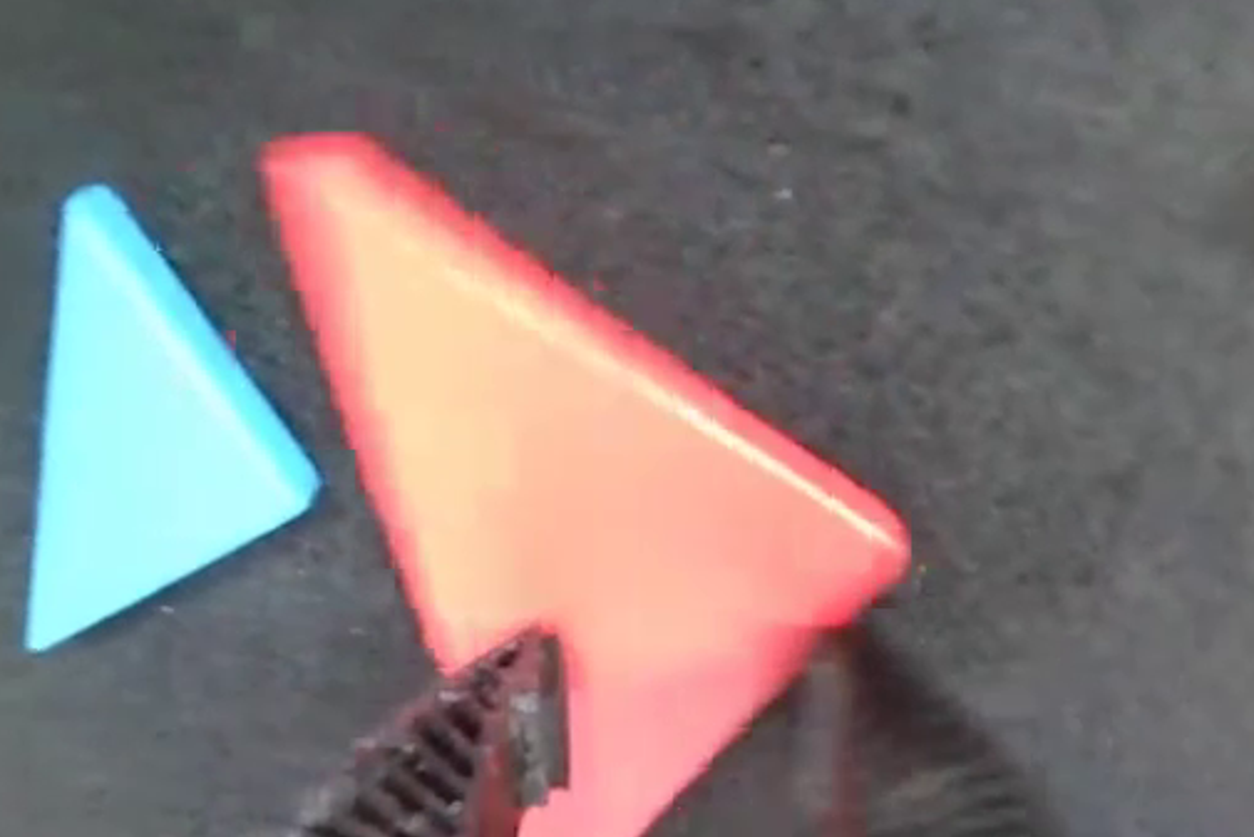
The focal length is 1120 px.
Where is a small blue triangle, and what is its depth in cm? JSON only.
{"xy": [172, 465], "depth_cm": 11.8}
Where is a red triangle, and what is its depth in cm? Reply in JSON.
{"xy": [559, 480], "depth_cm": 11.5}
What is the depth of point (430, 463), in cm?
11.6
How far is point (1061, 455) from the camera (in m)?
0.11
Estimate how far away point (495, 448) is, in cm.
11.4
